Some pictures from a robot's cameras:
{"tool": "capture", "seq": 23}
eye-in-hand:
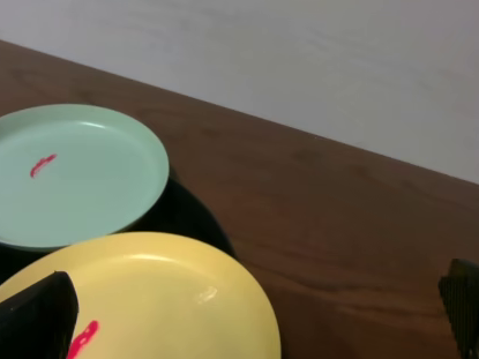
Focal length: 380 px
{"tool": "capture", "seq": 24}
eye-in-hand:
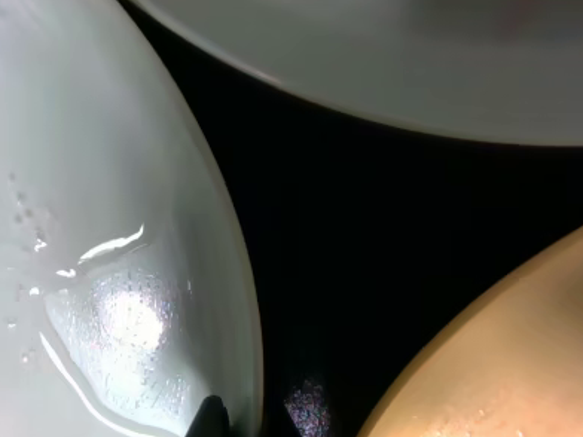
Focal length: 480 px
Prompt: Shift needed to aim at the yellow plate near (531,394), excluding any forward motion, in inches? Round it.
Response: right by 2 inches, up by 0 inches

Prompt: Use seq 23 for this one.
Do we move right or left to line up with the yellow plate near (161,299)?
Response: left

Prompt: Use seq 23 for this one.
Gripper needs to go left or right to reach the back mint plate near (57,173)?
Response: left

